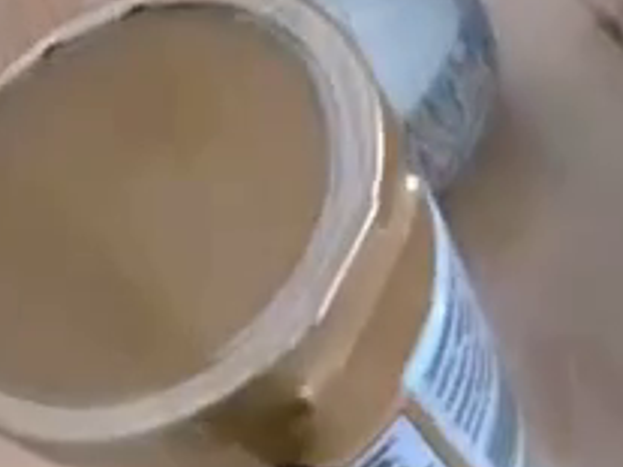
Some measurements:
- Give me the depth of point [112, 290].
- 0.11 meters
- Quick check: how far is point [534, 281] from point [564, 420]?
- 0.03 meters
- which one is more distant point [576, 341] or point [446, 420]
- point [576, 341]
